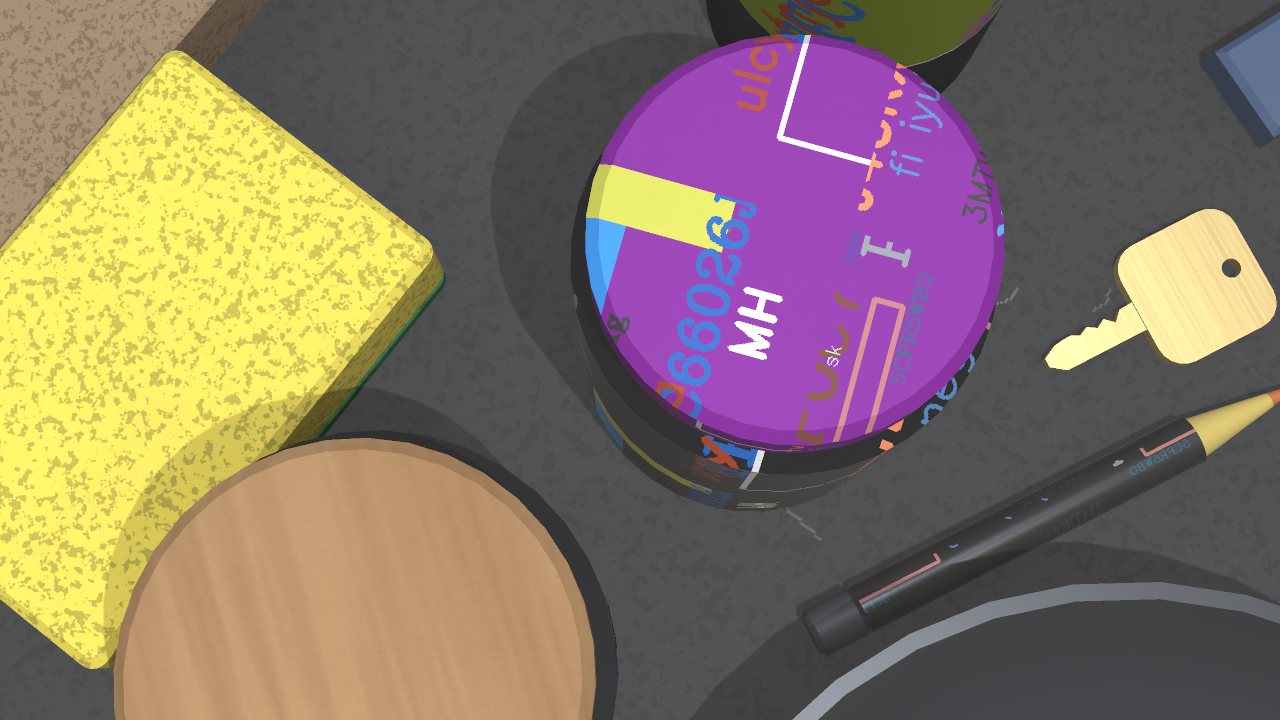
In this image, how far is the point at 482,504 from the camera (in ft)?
0.961

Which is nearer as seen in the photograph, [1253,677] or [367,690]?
[367,690]

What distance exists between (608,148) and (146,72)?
0.131 m

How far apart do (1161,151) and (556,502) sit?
0.146 metres

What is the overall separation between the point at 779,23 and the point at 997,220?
3.31 inches

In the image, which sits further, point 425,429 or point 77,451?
point 425,429

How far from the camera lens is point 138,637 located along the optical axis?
0.290 metres

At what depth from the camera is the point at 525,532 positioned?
0.292 meters

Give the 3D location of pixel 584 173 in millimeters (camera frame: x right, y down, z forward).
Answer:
(-12, -39, 399)

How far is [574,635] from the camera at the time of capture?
0.952 feet

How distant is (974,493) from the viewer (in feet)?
1.278

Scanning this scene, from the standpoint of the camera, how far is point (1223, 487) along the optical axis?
1.279 ft

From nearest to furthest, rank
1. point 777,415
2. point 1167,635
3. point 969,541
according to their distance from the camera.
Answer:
point 777,415, point 1167,635, point 969,541

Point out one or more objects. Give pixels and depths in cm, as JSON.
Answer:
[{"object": "pen", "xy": [1025, 525], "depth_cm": 37.8}, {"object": "key", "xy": [1180, 295], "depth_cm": 39.2}]

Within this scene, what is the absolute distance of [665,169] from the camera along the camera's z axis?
0.935 feet

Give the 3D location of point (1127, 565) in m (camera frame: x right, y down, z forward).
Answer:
(0.099, 0.042, 0.387)

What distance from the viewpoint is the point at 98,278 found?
0.364m
